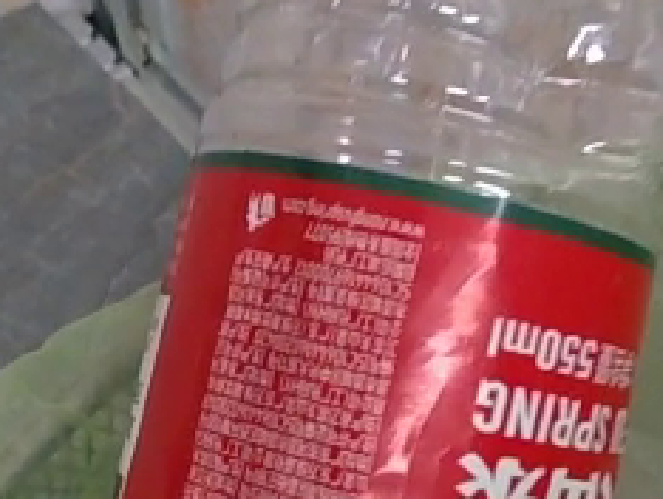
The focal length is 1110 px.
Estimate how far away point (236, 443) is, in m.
0.130
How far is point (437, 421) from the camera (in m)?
0.126
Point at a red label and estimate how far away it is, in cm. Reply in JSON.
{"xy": [381, 423], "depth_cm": 12.6}
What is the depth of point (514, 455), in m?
0.128
